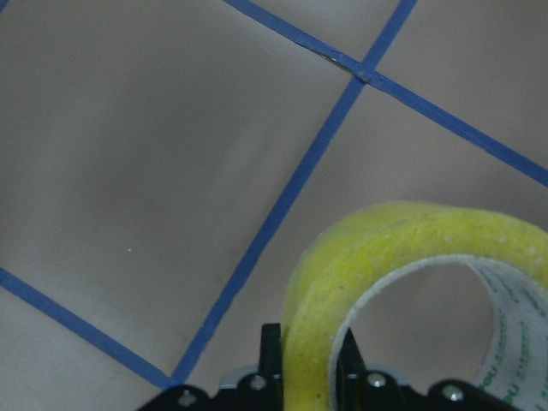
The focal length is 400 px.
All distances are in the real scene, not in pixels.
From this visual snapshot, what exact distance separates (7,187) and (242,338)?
18.7 cm

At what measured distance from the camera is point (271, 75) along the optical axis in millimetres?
267

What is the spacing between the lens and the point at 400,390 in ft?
0.359

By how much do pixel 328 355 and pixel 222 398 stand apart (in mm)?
36

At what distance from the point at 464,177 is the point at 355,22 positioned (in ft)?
0.414

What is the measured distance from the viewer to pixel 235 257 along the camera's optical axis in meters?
0.258

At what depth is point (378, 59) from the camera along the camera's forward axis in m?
0.265

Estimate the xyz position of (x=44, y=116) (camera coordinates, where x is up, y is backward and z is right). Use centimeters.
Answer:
(6.2, -26.8, -15.7)

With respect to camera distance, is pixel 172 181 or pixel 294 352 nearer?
pixel 294 352

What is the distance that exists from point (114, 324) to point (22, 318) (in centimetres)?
6.1

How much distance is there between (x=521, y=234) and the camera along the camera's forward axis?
0.412ft

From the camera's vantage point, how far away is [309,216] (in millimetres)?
260

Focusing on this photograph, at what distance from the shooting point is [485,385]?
171mm

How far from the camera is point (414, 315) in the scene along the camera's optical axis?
0.253 meters

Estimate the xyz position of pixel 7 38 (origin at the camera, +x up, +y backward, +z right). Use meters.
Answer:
(0.118, -0.275, -0.187)

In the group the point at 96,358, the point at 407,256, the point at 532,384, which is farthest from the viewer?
the point at 96,358

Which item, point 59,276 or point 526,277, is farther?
point 59,276

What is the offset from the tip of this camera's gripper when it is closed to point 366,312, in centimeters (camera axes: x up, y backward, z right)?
(-1.0, -9.4, 4.6)

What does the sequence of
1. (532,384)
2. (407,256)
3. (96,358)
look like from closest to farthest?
(407,256), (532,384), (96,358)

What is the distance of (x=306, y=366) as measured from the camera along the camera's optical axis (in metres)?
0.127

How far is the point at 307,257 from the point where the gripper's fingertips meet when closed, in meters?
0.046

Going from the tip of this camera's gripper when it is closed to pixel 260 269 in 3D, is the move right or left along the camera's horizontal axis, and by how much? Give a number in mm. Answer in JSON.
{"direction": "left", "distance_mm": 22}

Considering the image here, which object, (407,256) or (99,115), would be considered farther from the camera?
(99,115)

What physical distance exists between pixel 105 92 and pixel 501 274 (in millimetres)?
254

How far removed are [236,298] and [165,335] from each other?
0.169 feet

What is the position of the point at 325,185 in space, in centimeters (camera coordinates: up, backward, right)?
(1.4, -26.1, 3.3)

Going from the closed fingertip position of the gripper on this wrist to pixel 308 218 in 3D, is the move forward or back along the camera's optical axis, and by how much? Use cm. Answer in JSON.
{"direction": "forward", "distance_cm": 9.9}
